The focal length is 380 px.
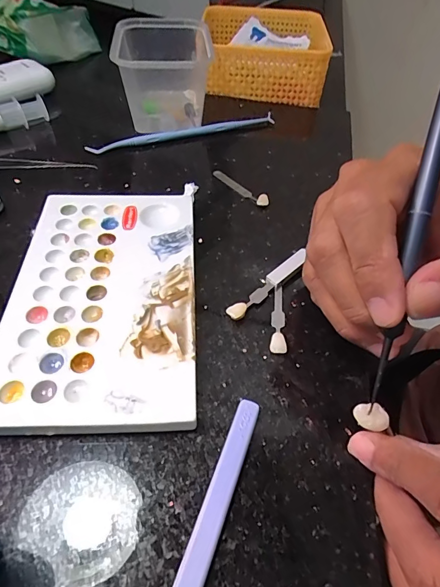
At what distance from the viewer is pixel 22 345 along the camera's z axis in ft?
0.58

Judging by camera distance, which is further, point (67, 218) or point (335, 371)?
point (67, 218)

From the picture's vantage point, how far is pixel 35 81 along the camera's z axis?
0.36 meters

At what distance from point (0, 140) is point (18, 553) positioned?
0.31 metres

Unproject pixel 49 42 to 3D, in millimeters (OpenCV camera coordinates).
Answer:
(-203, -299, 457)

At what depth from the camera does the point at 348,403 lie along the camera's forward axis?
0.579ft

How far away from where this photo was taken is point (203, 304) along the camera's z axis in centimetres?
21.1

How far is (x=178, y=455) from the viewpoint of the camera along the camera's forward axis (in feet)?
0.52

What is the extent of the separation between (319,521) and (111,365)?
10.6 centimetres

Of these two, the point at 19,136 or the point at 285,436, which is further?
the point at 19,136

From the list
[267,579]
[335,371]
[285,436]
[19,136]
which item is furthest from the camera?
[19,136]

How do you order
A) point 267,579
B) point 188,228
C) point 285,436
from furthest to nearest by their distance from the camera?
point 188,228, point 285,436, point 267,579

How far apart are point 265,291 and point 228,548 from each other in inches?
4.85

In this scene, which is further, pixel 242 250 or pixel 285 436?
pixel 242 250

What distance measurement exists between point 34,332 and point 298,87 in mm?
338

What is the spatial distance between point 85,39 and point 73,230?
405 millimetres

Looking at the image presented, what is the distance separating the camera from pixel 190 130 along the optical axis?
325 millimetres

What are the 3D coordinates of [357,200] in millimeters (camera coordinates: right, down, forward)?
(48, -32, 134)

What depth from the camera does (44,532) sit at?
140mm

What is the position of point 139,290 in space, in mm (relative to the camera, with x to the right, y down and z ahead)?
(-42, -1, 201)

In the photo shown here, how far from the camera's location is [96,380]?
16.8 centimetres

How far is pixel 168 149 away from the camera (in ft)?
1.05

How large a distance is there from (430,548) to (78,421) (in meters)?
0.13
